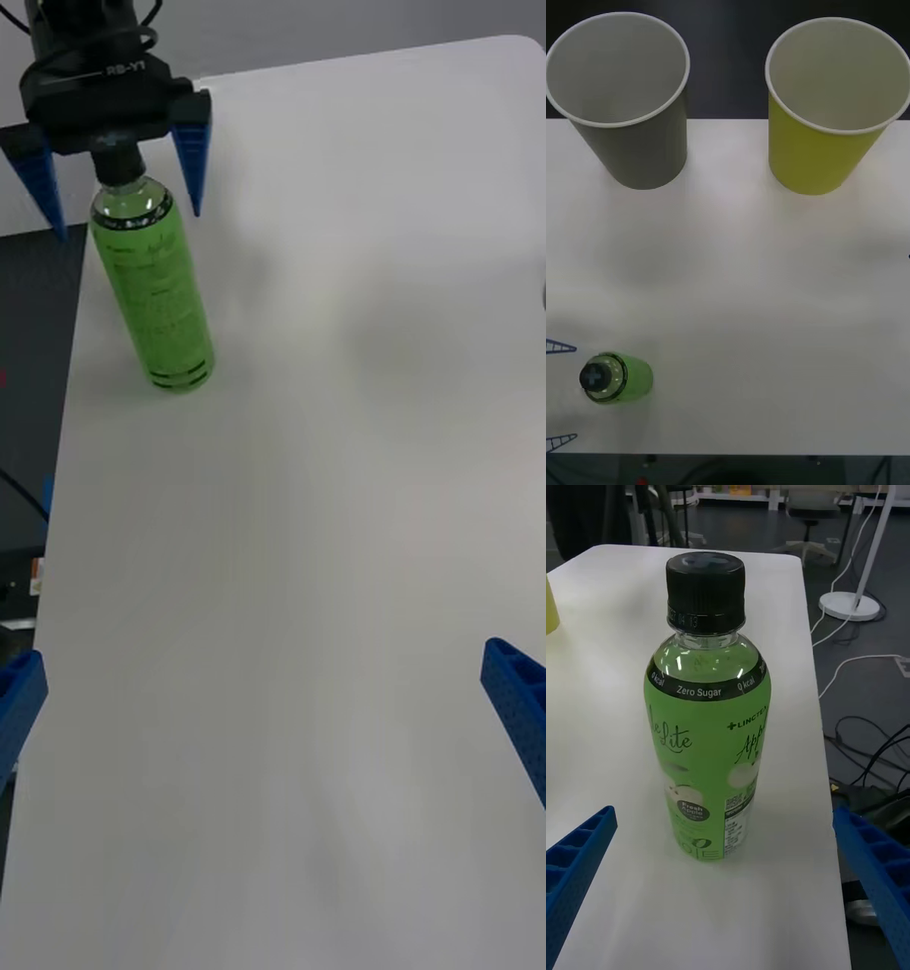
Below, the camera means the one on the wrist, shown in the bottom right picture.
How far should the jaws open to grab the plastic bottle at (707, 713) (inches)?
Looks like 2.3 in.
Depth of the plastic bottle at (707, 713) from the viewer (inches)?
Maybe 4.9 in.
